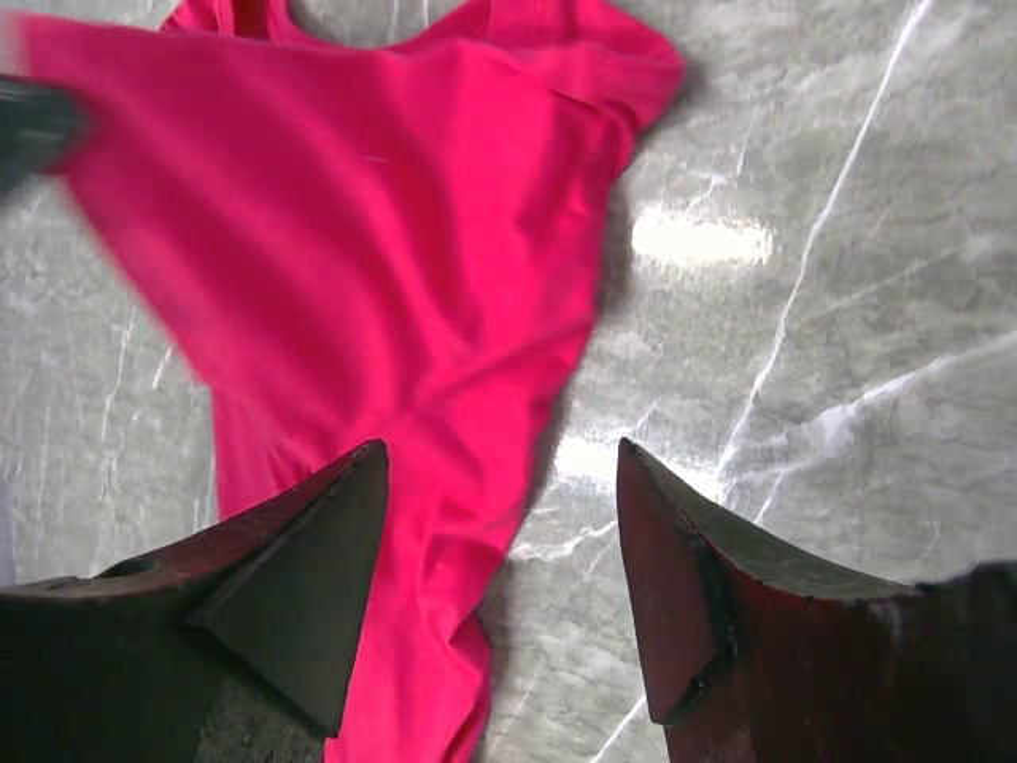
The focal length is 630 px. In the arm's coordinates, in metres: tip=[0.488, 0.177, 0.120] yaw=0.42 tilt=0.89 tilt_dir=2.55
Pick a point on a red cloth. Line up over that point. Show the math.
Red cloth: pixel (358, 231)
Going straight down, the gripper lands at: (661, 392)
Gap right in the image ≈ -0.102 m
Gap up in the image ≈ 0.060 m
Image right, in the arm's axes = (cos(yaw), sin(yaw)) = (cos(0.42), sin(0.42)) = (0.913, 0.408)
Image up, in the arm's axes = (-sin(yaw), cos(yaw)) = (-0.408, 0.913)
Move = gap right × image right + gap up × image up = -0.102 × (0.913, 0.408) + 0.060 × (-0.408, 0.913) = (-0.118, 0.013) m
New position = tip + move = (0.488, 0.177) + (-0.118, 0.013) = (0.370, 0.190) m
Distance to move = √((-0.118)² + 0.013²) = 0.119 m
Lined up to begin with (within 0.02 m)? 0.119 ≥ 0.02, so no
